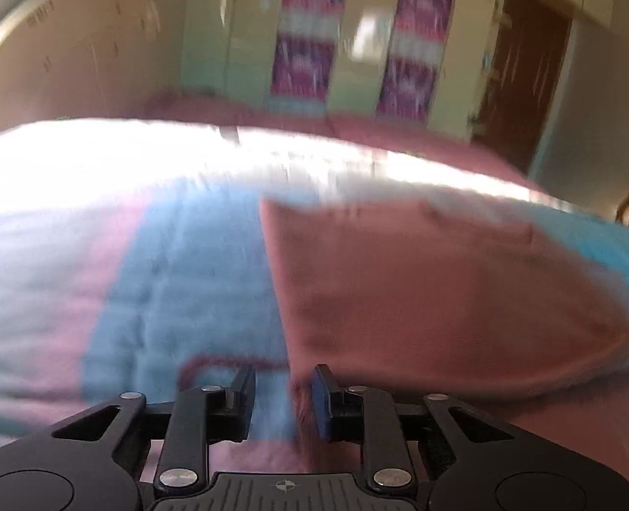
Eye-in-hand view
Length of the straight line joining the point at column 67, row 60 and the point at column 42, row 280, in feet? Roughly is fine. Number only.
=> 3
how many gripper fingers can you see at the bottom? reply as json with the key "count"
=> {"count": 2}
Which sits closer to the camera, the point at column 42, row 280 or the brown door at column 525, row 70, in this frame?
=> point at column 42, row 280
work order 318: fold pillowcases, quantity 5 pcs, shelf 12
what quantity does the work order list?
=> it lists 5 pcs.
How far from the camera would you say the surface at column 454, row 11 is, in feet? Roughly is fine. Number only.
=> 7
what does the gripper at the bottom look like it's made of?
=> it looks like black plastic with metal screws.
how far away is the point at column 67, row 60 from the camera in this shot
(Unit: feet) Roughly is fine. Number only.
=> 2
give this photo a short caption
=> gripper facing fabric on a bed
